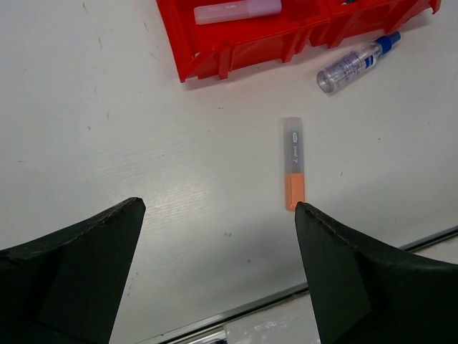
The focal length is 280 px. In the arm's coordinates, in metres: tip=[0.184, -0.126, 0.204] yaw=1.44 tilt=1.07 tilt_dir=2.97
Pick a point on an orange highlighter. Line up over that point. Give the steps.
Orange highlighter: at (295, 180)
Going straight down, the gripper lands at: (212, 217)
Offset right in the picture ≈ 0.099 m
Offset up in the picture ≈ 0.044 m
Picture right, in the arm's axes = (cos(yaw), sin(yaw)) = (cos(1.44), sin(1.44)) = (0.130, 0.991)
Picture up, in the arm's axes = (-sin(yaw), cos(yaw)) = (-0.991, 0.130)
Move = offset right × picture right + offset up × picture up = 0.099 × (0.130, 0.991) + 0.044 × (-0.991, 0.130) = (-0.031, 0.104) m
Target = tip + move = (0.184, -0.126) + (-0.031, 0.104) = (0.153, -0.022) m
Distance to move = √((-0.031)² + 0.104²) = 0.109 m
Lined up already (within 0.02 m)? 0.109 ≥ 0.02, so no
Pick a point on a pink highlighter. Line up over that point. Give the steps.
Pink highlighter: at (202, 16)
Going straight down, the gripper lands at: (212, 217)
Offset right in the picture ≈ -0.018 m
Offset up in the picture ≈ 0.261 m
Picture right, in the arm's axes = (cos(yaw), sin(yaw)) = (cos(1.44), sin(1.44)) = (0.130, 0.991)
Picture up, in the arm's axes = (-sin(yaw), cos(yaw)) = (-0.991, 0.130)
Move = offset right × picture right + offset up × picture up = -0.018 × (0.130, 0.991) + 0.261 × (-0.991, 0.130) = (-0.261, 0.016) m
Target = tip + move = (0.184, -0.126) + (-0.261, 0.016) = (-0.077, -0.110) m
Distance to move = √((-0.261)² + 0.016²) = 0.261 m
Lined up already (within 0.02 m)? 0.261 ≥ 0.02, so no
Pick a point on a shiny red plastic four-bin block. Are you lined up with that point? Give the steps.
Shiny red plastic four-bin block: at (213, 49)
Going straight down, the gripper lands at: (212, 217)
Offset right in the picture ≈ -0.003 m
Offset up in the picture ≈ 0.172 m
Picture right, in the arm's axes = (cos(yaw), sin(yaw)) = (cos(1.44), sin(1.44)) = (0.130, 0.991)
Picture up, in the arm's axes = (-sin(yaw), cos(yaw)) = (-0.991, 0.130)
Move = offset right × picture right + offset up × picture up = -0.003 × (0.130, 0.991) + 0.172 × (-0.991, 0.130) = (-0.171, 0.019) m
Target = tip + move = (0.184, -0.126) + (-0.171, 0.019) = (0.013, -0.107) m
Distance to move = √((-0.171)² + 0.019²) = 0.172 m
Lined up (within 0.02 m)? 0.172 ≥ 0.02, so no
